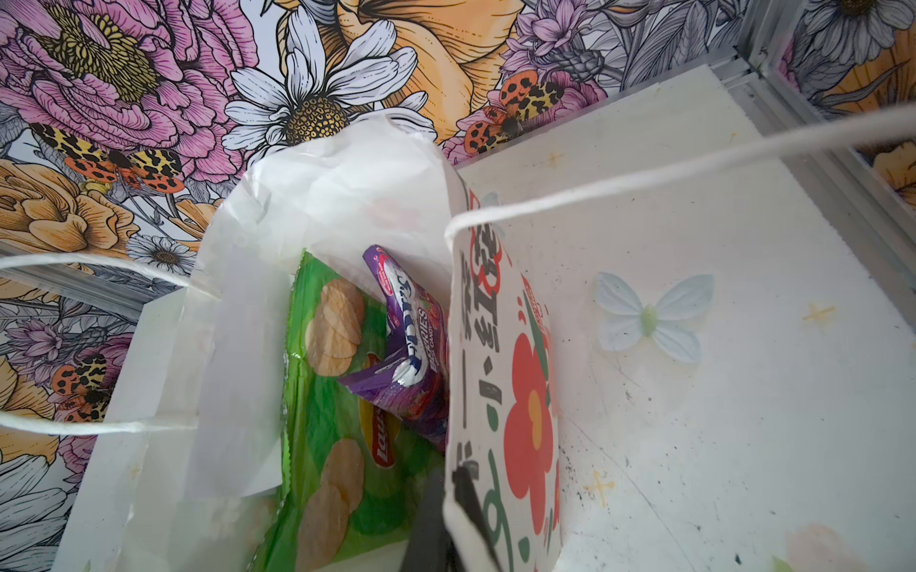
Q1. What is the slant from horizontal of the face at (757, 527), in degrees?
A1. 0 deg

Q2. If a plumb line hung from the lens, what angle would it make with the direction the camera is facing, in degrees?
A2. 34 deg

